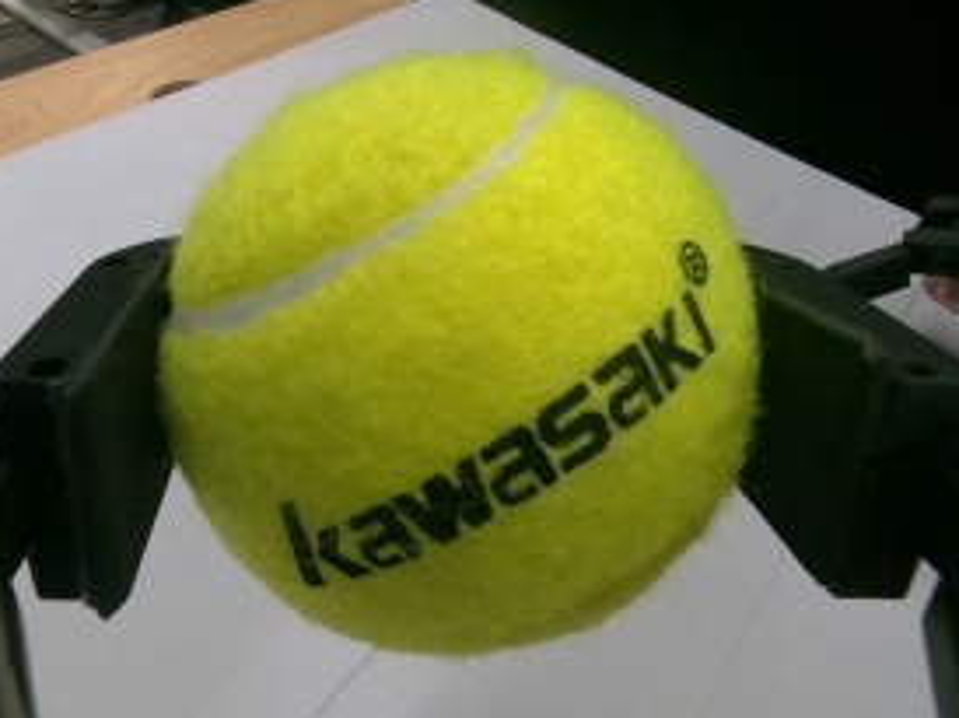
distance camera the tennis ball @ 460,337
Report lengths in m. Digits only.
0.055
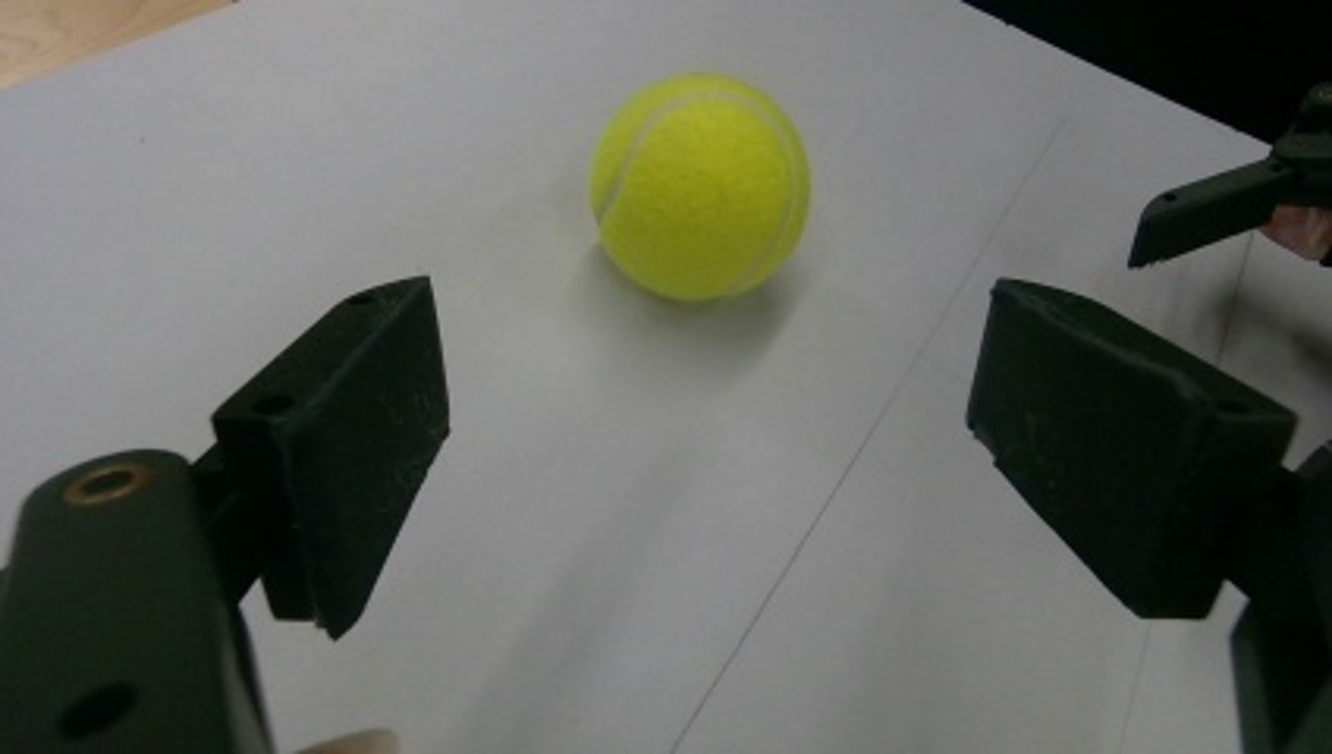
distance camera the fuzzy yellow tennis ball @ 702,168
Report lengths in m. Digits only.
0.179
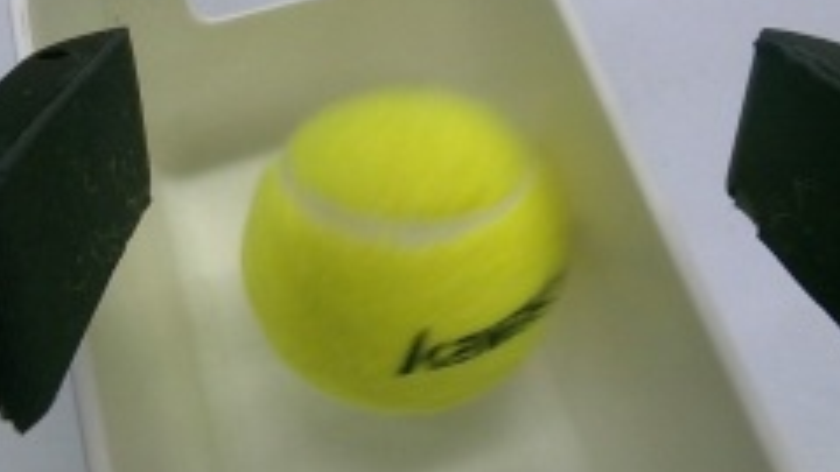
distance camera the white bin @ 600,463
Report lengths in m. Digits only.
0.173
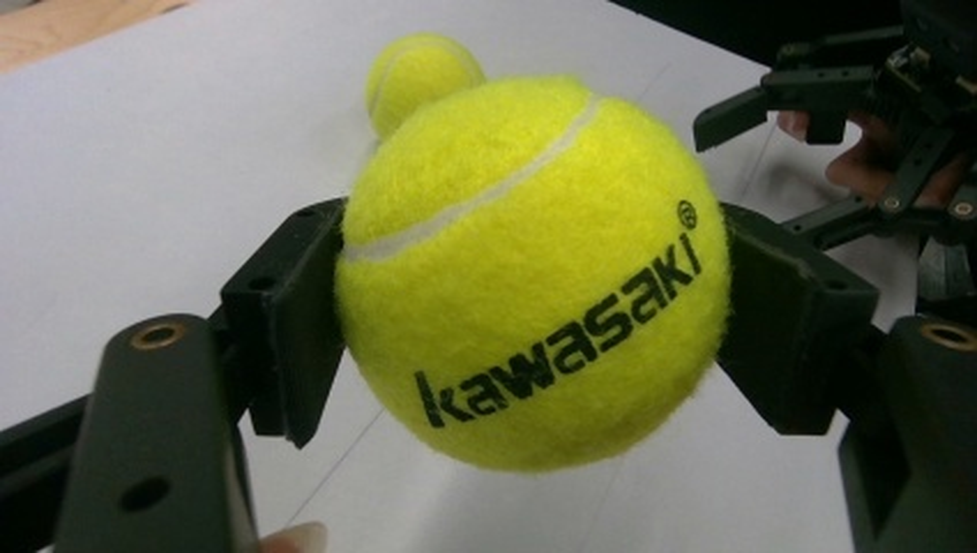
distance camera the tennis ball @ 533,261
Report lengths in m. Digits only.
0.055
